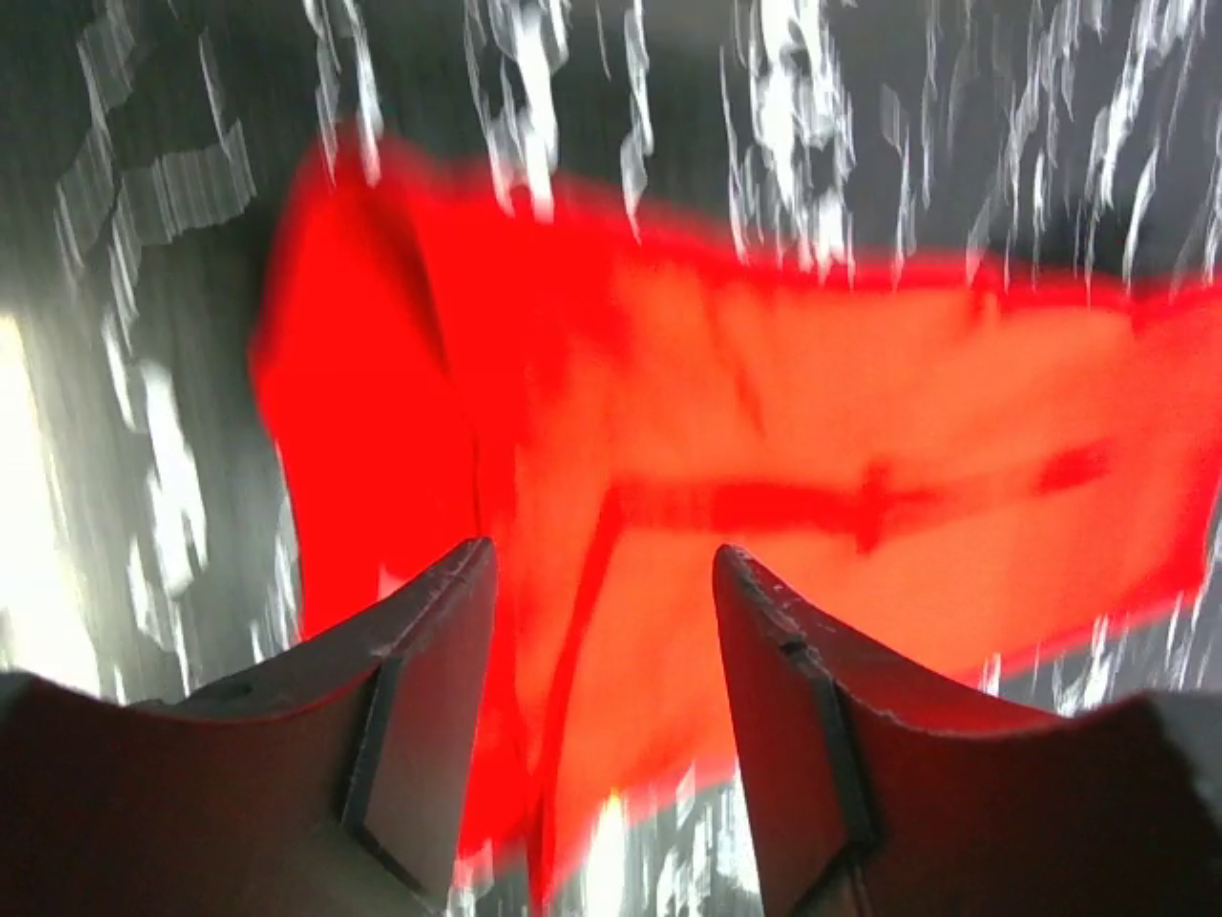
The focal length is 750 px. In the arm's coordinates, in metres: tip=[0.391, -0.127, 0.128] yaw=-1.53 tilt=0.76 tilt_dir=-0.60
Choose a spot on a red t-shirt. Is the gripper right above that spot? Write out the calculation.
Red t-shirt: pixel (764, 461)
Spot straight below the gripper: (437, 438)
Error right in the image ≈ 0.135 m
Error up in the image ≈ -0.024 m
Image right, in the arm's axes = (cos(yaw), sin(yaw)) = (cos(-1.53), sin(-1.53)) = (0.041, -0.999)
Image up, in the arm's axes = (-sin(yaw), cos(yaw)) = (0.999, 0.041)
Move = error right × image right + error up × image up = 0.135 × (0.041, -0.999) + (-0.024) × (0.999, 0.041) = (-0.018, -0.136) m
New position = tip + move = (0.391, -0.127) + (-0.018, -0.136) = (0.373, -0.263) m
Length of the move = √((-0.018)² + (-0.136)²) = 0.137 m
Lined up (within 0.02 m)? 0.137 ≥ 0.02, so no
